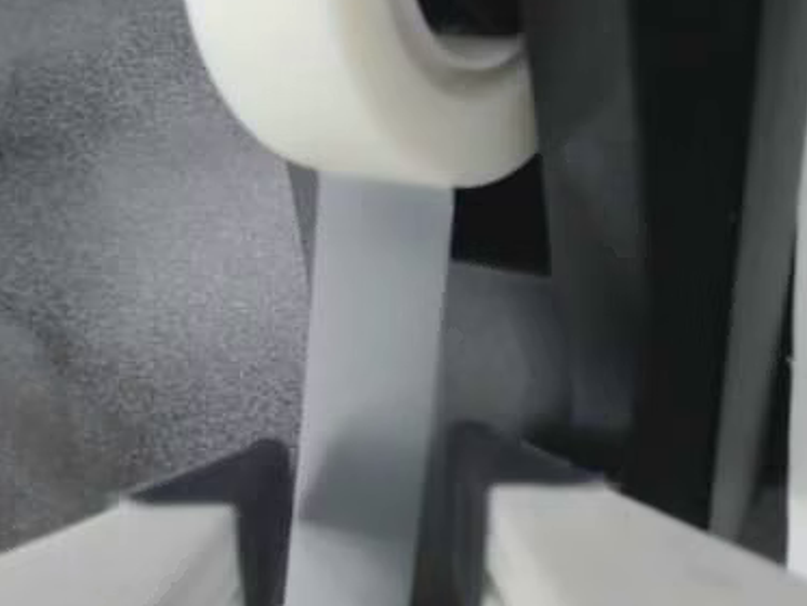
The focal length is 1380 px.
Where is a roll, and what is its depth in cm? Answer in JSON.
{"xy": [319, 46], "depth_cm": 13.0}
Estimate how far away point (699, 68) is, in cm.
14.7
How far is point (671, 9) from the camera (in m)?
0.141
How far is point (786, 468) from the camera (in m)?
0.185
